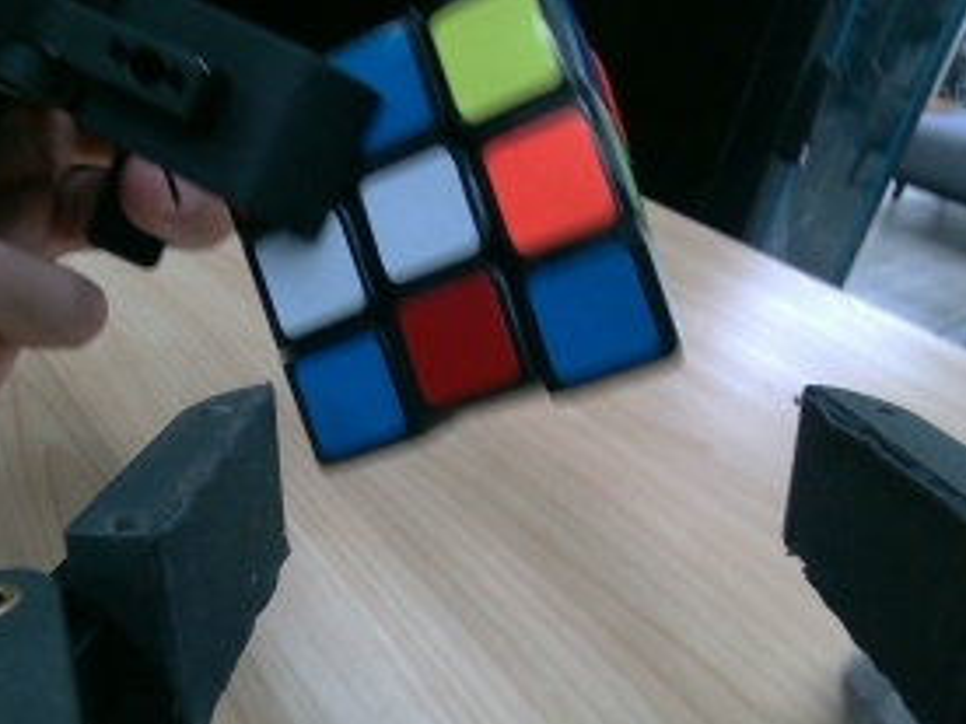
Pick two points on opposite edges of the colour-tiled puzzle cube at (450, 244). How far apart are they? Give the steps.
Real size ≈ 5.6 cm
Edges: (378, 28), (500, 393)
Apparent size = √((500 - 378)² + (393 - 28)²) = 385 px
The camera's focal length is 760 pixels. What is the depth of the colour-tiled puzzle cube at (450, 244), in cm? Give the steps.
Depth = focal length × real size / apparent size = 760 × 5.6 / 385 = 11.1 cm
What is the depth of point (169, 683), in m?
0.07
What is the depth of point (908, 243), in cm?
285.4
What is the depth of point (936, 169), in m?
2.71
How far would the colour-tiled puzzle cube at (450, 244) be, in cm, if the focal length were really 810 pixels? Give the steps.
Depth = focal length × real size / apparent size = 810 × 5.6 / 385 = 11.8 cm
